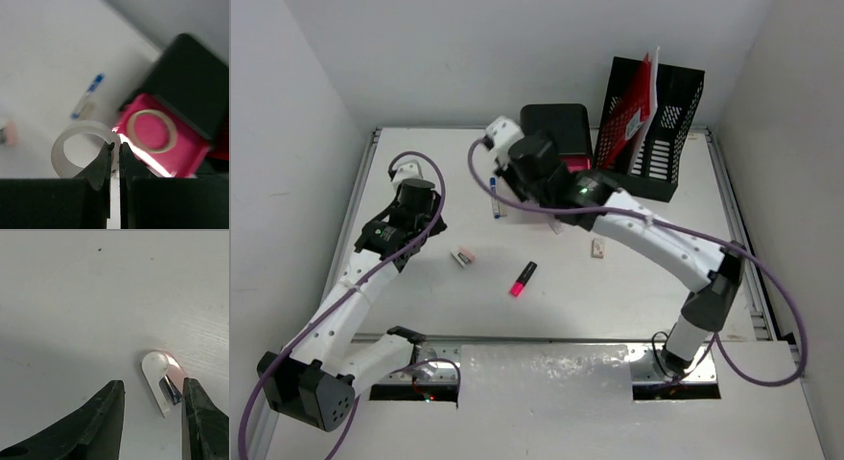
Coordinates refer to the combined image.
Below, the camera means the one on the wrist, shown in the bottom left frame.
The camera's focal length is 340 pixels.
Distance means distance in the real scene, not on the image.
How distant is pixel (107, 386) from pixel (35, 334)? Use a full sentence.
The real-world distance between pixel (35, 334) and pixel (107, 386) is approximately 21.9 centimetres.

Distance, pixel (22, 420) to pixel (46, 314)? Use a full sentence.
In the real scene, pixel (22, 420) and pixel (46, 314) are separated by 10.5 centimetres, point to point.

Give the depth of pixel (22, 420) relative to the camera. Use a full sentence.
The distance from the camera to pixel (22, 420) is 34.2 centimetres.

